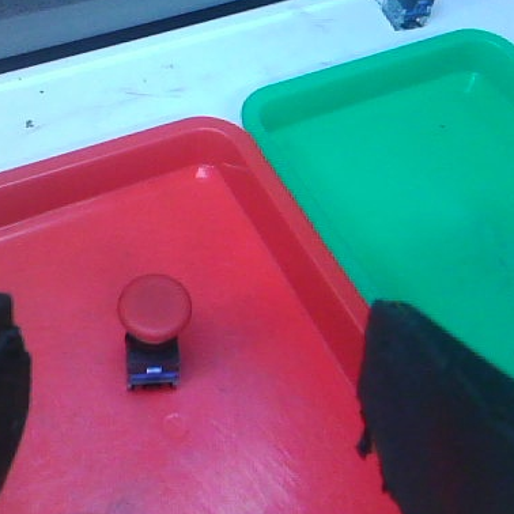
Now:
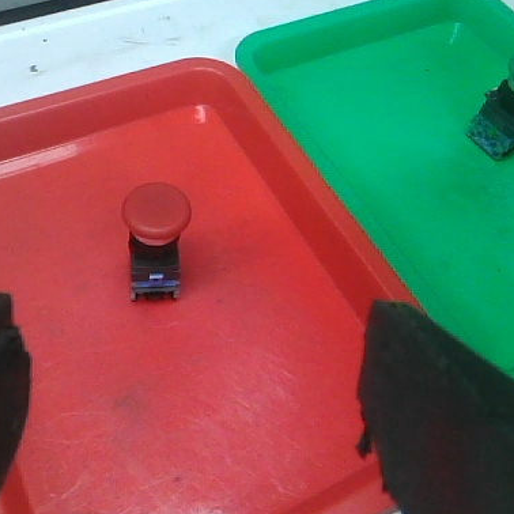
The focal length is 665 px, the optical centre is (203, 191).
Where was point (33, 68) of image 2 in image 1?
[29, 123]
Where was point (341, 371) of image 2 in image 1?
[350, 473]
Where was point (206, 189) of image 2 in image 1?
[207, 261]
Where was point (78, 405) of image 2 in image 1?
[68, 513]
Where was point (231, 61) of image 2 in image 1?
[236, 120]
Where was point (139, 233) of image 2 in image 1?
[135, 332]
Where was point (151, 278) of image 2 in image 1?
[148, 371]
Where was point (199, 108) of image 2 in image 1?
[202, 168]
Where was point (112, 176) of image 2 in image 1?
[109, 245]
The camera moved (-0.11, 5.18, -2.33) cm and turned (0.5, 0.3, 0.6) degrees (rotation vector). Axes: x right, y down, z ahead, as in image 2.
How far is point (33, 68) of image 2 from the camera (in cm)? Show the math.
Match in image 1: (29, 123)
Lens distortion: small
Without the rotation = (29, 123) rotated by (-0.5, -0.3, -0.6) degrees = (25, 131)
Parallax in y = 131 − 68 = 63 px
Pixels from centre = 131 − 191 = -60 px
Depth = (focal length × move down − pixels from centre × move ahead) / parallax = (665 × 5.18 − (-60) × (-2.33)) / 63 = (3444.7 − 139.8) / 63 = 3304.9 / 63 = 52.5 cm
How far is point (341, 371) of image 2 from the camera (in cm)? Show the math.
Match in image 1: (350, 473)
Lens distortion: small
Without the rotation = (350, 473) rotated by (-0.5, -0.3, -0.6) degrees = (350, 478)
Parallax in y = 478 − 371 = 107 px
Pixels from centre = 478 − 191 = 287 px
Depth = (focal length × move down − pixels from centre × move ahead) / parallax = (665 × 5.18 − 287 × (-2.33)) / 107 = (3444.7 − (-668.71)) / 107 = 4113.41 / 107 = 38.4 cm
